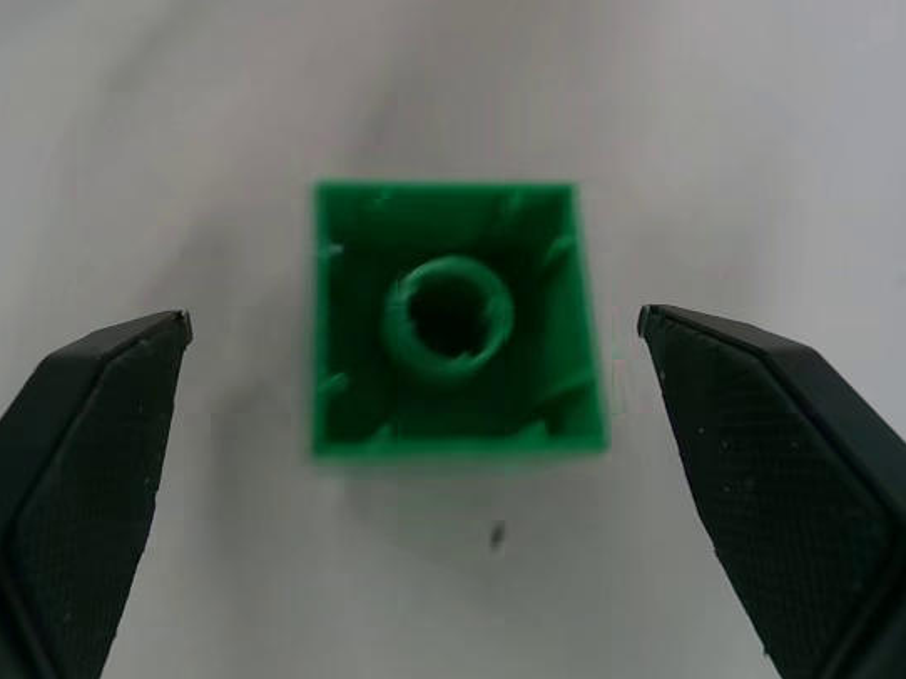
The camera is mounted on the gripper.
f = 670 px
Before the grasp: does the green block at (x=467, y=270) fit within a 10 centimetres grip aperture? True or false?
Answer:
true
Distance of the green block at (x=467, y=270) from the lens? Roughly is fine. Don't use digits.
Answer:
ten centimetres
